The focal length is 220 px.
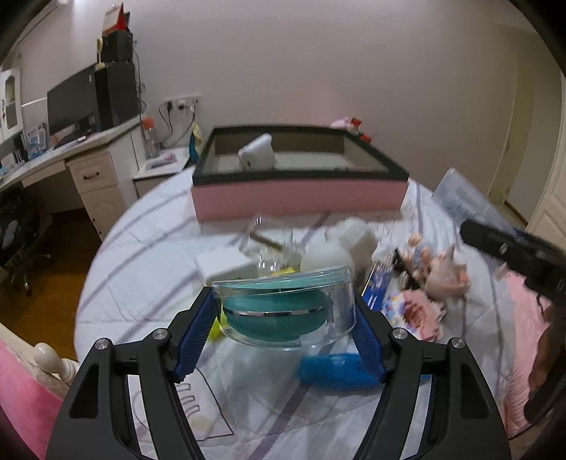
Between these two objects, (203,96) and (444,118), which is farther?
(444,118)

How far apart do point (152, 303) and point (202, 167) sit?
178 millimetres

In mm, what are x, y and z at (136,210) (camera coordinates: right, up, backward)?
(-191, 31, -250)

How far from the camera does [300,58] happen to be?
0.992 metres

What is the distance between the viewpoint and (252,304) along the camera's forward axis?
87 millimetres

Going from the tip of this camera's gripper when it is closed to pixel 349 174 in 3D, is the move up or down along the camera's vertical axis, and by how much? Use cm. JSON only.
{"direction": "up", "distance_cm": 10.2}

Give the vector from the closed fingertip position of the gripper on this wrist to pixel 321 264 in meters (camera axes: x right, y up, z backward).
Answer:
(0.033, 0.011, -0.029)

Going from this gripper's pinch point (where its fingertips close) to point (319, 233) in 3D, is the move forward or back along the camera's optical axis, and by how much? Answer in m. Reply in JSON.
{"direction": "forward", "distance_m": 0.102}

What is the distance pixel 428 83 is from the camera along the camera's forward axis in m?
1.091

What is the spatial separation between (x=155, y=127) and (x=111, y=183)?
539mm

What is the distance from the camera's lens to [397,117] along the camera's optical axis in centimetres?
128.9

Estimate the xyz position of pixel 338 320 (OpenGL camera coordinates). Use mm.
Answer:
(27, -39, -88)

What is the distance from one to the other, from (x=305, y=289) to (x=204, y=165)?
0.779 ft

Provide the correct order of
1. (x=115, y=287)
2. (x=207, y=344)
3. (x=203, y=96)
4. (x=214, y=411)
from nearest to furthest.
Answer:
(x=214, y=411) → (x=207, y=344) → (x=115, y=287) → (x=203, y=96)

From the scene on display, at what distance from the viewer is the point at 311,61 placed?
3.309 ft

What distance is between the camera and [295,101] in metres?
1.177

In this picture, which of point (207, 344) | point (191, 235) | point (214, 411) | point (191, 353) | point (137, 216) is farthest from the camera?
point (137, 216)

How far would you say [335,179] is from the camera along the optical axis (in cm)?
23.6

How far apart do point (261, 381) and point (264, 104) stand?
1374 mm

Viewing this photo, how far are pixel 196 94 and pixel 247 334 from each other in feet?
4.553

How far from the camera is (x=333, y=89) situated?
1.143 metres

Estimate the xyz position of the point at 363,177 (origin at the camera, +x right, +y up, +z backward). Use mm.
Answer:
(103, 66, -239)

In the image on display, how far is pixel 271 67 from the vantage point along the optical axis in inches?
39.99

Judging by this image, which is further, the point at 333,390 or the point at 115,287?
the point at 115,287

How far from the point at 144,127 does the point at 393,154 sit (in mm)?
1783

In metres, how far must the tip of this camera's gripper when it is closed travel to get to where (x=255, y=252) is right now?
0.080

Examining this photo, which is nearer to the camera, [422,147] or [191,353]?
[191,353]
